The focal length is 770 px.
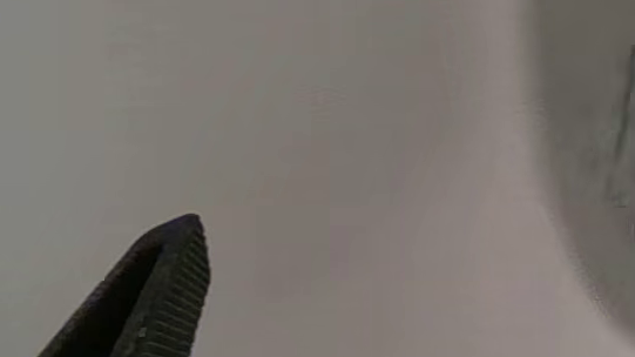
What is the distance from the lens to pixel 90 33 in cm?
19.4

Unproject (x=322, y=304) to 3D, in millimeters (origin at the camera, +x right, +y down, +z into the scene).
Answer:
(2, 42, 254)

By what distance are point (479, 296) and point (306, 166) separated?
3.43 inches

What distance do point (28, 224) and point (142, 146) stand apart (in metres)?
0.04

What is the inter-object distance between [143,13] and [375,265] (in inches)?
4.20

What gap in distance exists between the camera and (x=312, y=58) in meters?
0.21

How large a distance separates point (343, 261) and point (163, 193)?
0.06 metres

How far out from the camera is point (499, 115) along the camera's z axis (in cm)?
23.2

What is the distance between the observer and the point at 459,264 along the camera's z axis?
10.18 inches

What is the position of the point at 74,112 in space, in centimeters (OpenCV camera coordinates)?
(-6.0, -1.6, 20.3)

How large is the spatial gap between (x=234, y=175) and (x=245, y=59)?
0.112 ft

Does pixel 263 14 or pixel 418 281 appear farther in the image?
pixel 418 281

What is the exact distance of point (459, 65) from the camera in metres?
0.22

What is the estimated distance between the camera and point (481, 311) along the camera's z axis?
0.27 metres

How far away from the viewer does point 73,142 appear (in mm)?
207

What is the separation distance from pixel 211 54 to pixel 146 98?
0.02 metres

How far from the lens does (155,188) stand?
0.22 meters

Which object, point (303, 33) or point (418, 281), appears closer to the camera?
point (303, 33)

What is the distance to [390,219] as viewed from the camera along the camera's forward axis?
0.795 feet

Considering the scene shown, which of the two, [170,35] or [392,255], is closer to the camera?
[170,35]

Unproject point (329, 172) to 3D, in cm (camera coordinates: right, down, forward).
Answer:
(0.4, -0.1, 22.9)
